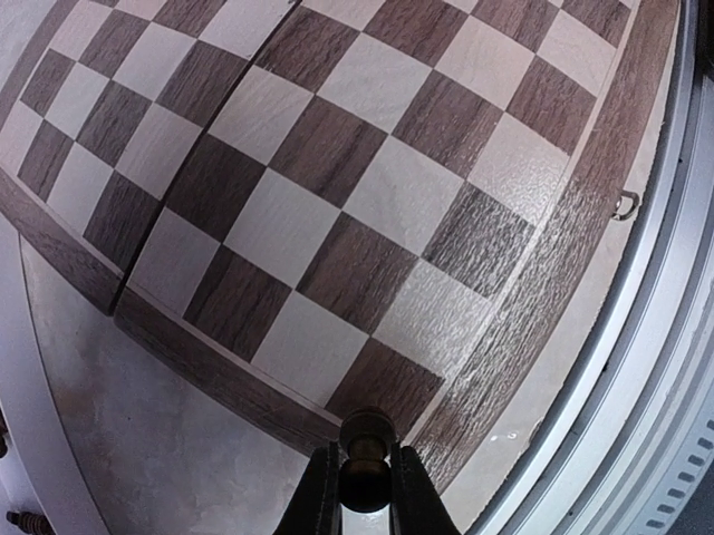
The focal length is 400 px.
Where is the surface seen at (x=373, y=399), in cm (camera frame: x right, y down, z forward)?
(0.5, 4.5, 13.0)

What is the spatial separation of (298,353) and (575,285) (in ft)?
0.330

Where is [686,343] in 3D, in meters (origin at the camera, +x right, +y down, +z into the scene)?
(0.165, 0.038, 0.147)

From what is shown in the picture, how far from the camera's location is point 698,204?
0.481 feet

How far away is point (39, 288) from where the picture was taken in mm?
162

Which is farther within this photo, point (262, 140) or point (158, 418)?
point (158, 418)

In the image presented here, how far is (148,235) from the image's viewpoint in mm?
131

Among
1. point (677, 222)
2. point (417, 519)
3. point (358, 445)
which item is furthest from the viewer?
point (677, 222)

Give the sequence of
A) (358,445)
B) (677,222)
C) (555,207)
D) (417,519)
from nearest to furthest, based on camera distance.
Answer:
(417,519), (358,445), (555,207), (677,222)

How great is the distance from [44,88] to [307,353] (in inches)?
7.02

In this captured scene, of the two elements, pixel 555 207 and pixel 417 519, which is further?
pixel 555 207

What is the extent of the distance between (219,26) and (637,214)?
0.654 feet

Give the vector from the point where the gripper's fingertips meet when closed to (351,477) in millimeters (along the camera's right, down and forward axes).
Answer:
(-3, -5, -17)

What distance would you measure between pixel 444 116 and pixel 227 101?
78mm

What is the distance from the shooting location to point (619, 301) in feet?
0.494

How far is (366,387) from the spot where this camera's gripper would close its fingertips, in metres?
0.037

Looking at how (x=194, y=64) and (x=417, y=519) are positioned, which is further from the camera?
(x=194, y=64)

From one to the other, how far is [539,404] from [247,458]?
132mm

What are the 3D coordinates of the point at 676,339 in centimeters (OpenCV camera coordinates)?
(15.7, 3.5, 14.8)

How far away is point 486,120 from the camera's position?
4.99 inches

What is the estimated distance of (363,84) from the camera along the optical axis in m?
0.128

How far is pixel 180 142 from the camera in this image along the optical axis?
5.14 inches

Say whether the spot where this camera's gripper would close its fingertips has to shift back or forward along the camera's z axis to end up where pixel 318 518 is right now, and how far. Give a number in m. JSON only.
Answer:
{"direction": "back", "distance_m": 0.032}

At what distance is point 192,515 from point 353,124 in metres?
0.196

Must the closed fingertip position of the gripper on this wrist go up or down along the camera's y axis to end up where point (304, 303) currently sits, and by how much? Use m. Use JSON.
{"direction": "up", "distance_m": 0.039}

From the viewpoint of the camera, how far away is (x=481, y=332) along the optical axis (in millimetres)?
129

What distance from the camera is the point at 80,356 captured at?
0.530ft
